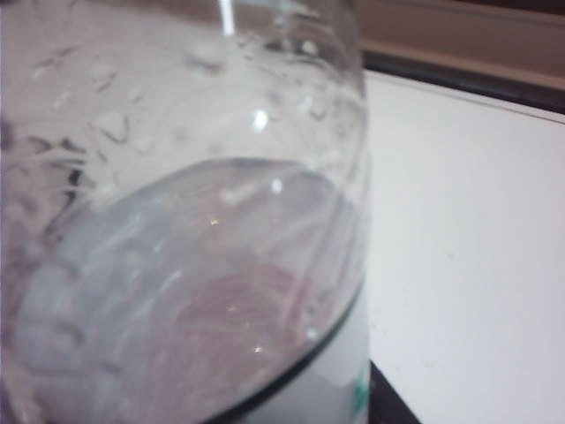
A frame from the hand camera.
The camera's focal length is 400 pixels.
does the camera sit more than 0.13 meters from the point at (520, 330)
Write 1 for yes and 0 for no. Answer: 1
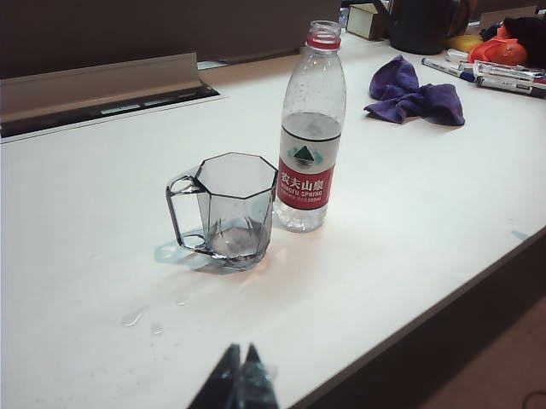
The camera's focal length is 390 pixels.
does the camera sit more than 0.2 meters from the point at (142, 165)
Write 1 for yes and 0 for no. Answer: 1
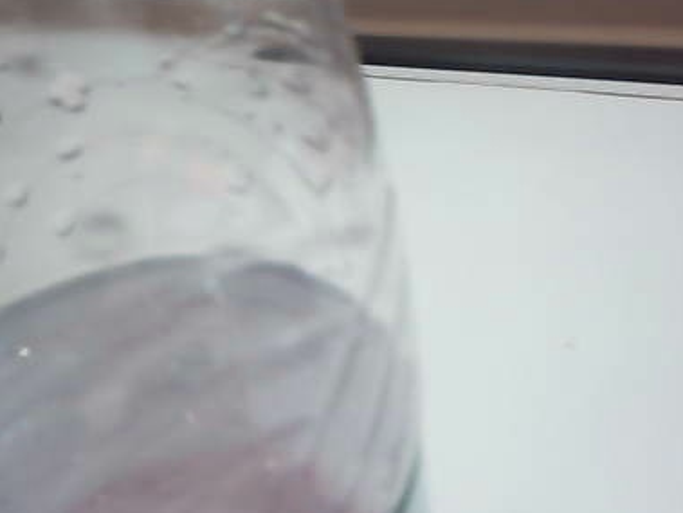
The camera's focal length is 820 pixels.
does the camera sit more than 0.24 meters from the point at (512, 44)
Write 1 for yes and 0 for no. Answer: 1
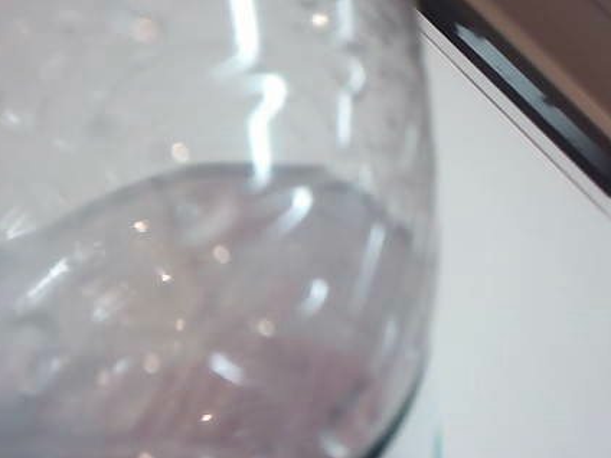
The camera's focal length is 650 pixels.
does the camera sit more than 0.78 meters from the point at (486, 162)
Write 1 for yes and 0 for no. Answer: 0
